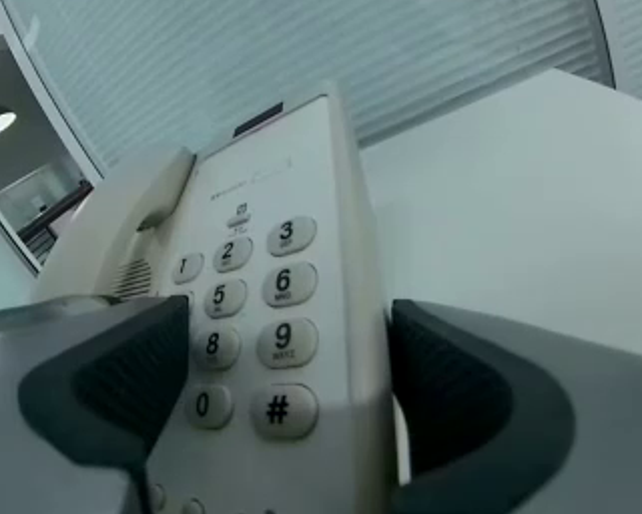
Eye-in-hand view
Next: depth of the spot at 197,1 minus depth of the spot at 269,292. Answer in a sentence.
The extra depth of the spot at 197,1 over the spot at 269,292 is 262 mm.

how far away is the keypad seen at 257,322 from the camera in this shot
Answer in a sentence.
The z-distance from the camera to the keypad seen at 257,322 is 78 mm.

